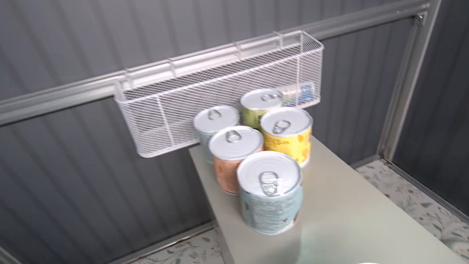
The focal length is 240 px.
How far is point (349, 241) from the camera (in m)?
0.268
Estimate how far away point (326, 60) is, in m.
0.620
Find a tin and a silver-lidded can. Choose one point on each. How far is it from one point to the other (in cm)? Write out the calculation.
Tin: at (286, 123), depth ≈ 35.2 cm
Silver-lidded can: at (218, 117), depth ≈ 39.3 cm
Difference across the image ≈ 10.5 cm
Depth difference = 39.3 - 35.2 = 4.1 cm
Straight-line distance = sqrt(difference across the image^2 + depth difference^2) = sqrt(10.5^2 + 4.1^2) = 11.3 cm
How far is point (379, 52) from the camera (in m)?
0.668
